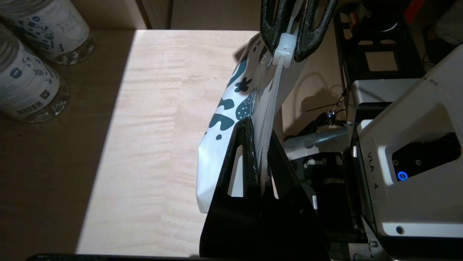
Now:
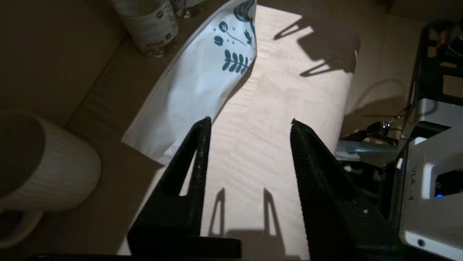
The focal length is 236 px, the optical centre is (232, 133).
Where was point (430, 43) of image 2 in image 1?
[344, 26]
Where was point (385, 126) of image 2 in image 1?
[330, 115]
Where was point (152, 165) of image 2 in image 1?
out of view
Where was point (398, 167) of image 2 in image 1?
[355, 156]
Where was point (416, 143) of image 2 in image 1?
[362, 126]
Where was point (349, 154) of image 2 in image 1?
[308, 148]
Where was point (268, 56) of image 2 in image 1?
[180, 85]
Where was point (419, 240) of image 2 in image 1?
[398, 228]
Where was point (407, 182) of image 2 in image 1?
[367, 169]
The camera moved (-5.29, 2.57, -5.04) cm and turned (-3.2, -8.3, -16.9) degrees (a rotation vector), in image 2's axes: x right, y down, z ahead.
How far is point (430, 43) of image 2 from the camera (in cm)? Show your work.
Same point in image 1: (344, 26)
Lens distortion: small
Without the rotation = (344, 26) rotated by (3.2, 8.3, 16.9) degrees = (425, 46)
Parallax in x = 425 - 430 = -5 px, too small to triangulate
Estimated depth: about 51.2 cm
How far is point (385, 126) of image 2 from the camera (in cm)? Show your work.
Same point in image 1: (330, 115)
Lens distortion: small
Without the rotation = (330, 115) rotated by (3.2, 8.3, 16.9) degrees = (376, 137)
Parallax in y = 137 - 126 = 11 px
Pixels from centre = 137 - 133 = 4 px
Depth = (focal length * move down - pixels from centre * move ahead) / parallax = (236 * 2.57 - 4 * (-5.04)) / 11 = (606.52 - (-20.16)) / 11 = 626.68 / 11 = 57.0 cm
